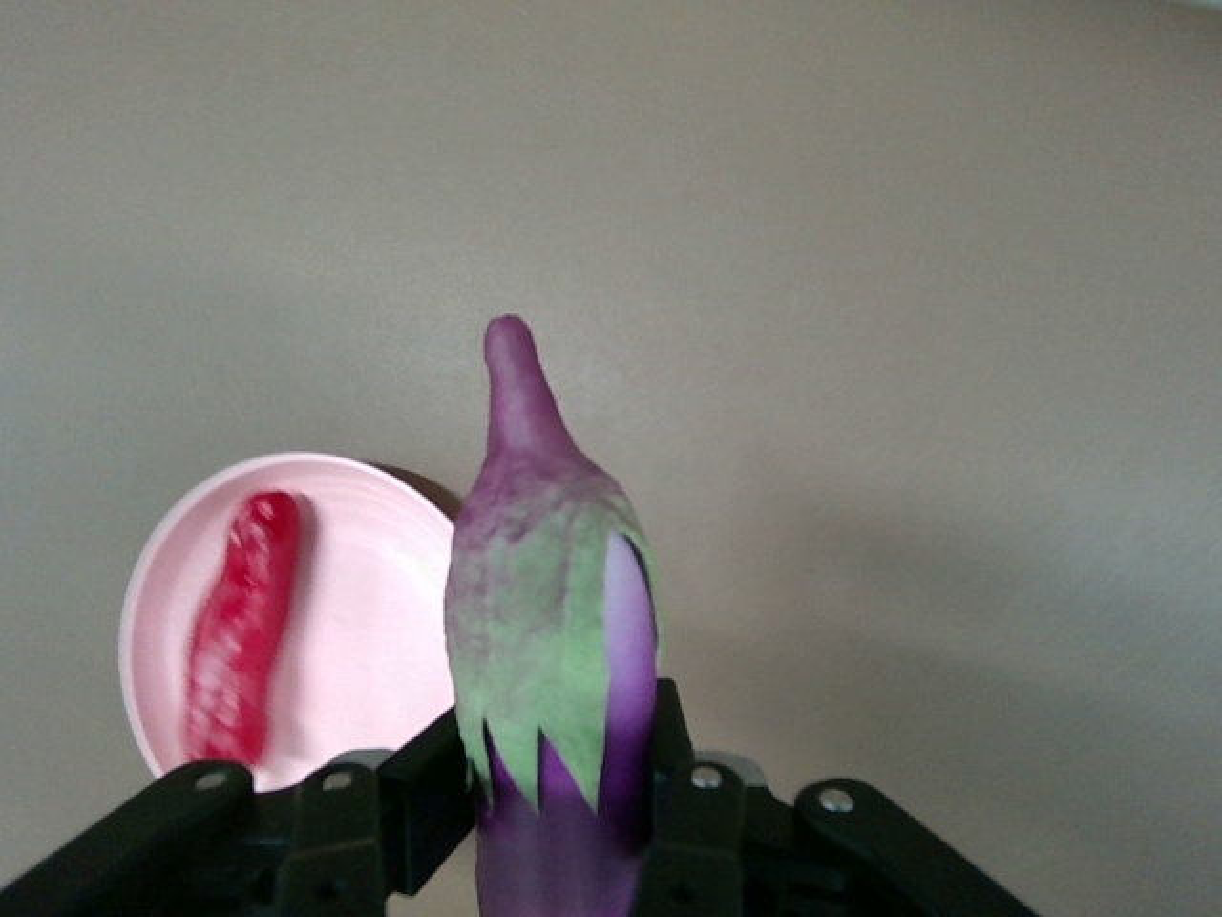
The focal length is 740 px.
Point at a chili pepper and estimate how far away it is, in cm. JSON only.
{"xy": [241, 627], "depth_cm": 33.0}
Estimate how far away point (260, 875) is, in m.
0.100
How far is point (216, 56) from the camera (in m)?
0.368
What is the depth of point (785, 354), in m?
0.322
